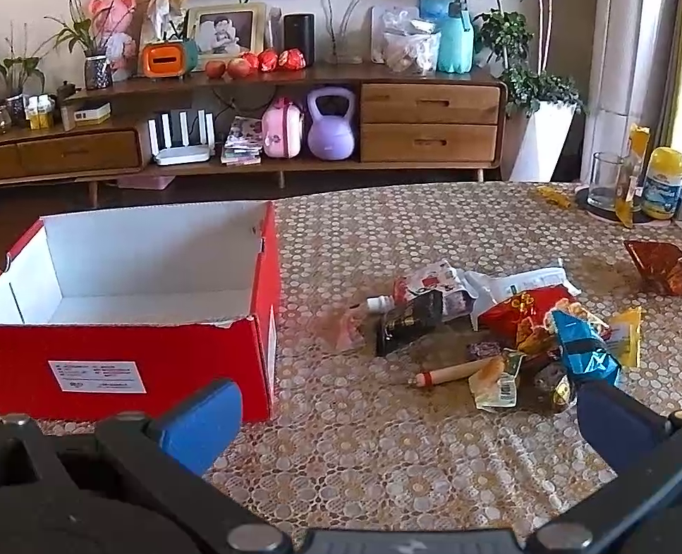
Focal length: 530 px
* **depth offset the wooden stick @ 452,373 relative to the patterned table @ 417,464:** 2.8 inches
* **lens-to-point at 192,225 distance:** 21.6 inches
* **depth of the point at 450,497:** 13.7 inches
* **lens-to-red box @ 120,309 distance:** 22.1 inches
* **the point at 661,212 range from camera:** 28.1 inches
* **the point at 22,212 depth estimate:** 78.5 inches
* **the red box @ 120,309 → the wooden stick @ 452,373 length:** 14.5 inches
